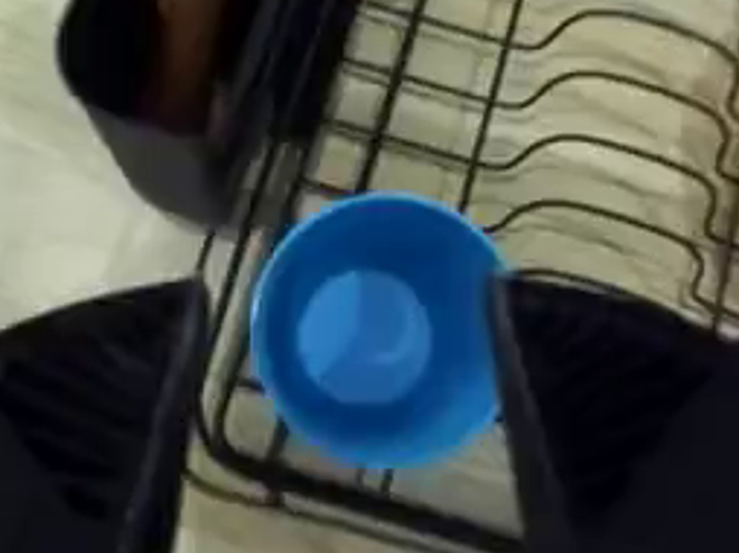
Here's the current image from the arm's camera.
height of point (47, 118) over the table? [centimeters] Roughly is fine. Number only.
0

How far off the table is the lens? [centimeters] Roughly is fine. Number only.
41

